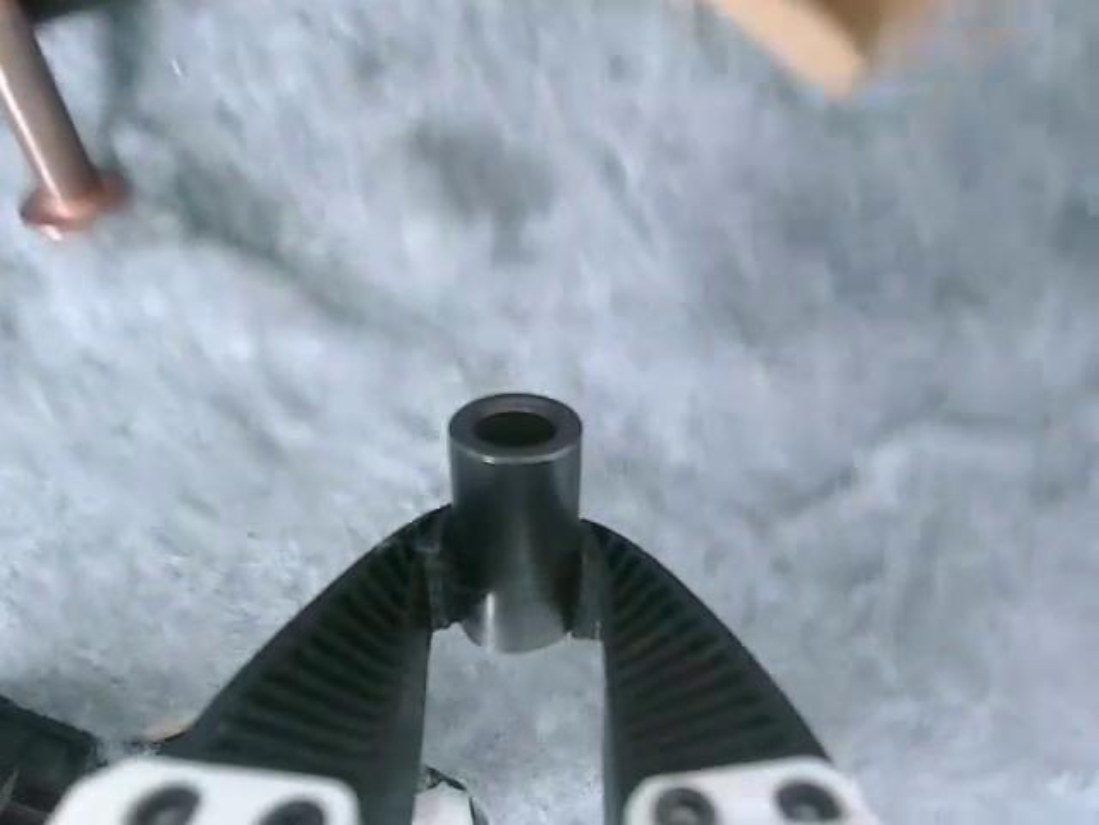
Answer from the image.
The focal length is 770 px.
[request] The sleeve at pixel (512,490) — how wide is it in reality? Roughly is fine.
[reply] roughly 2 centimetres
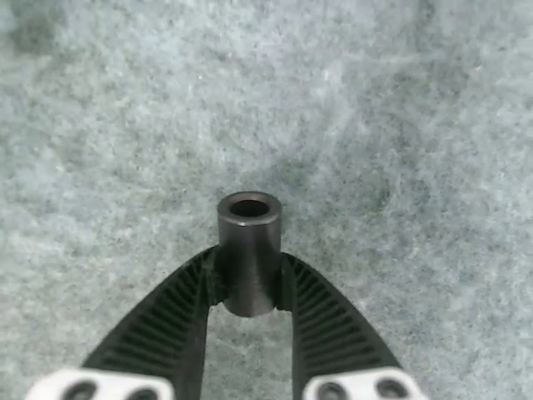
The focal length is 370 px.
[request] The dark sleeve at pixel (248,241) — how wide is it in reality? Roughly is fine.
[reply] roughly 2 centimetres
